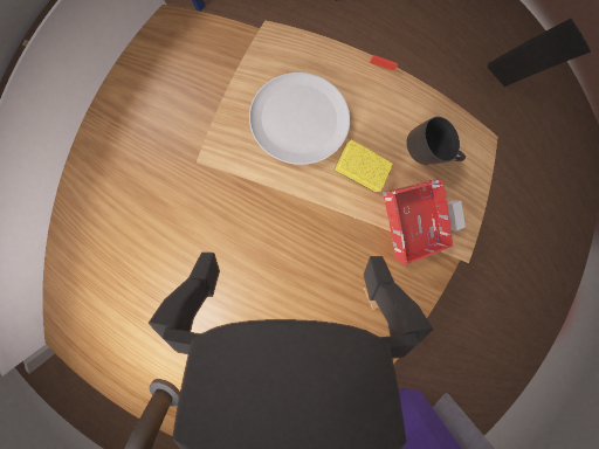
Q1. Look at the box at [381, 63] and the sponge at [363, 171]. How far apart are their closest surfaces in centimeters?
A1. 20 cm

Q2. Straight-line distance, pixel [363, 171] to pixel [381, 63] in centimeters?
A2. 25 cm

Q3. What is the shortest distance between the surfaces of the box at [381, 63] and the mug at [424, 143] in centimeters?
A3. 13 cm

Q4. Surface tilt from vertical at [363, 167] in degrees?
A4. 90°

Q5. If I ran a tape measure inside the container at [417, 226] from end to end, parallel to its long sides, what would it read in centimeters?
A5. 13 cm

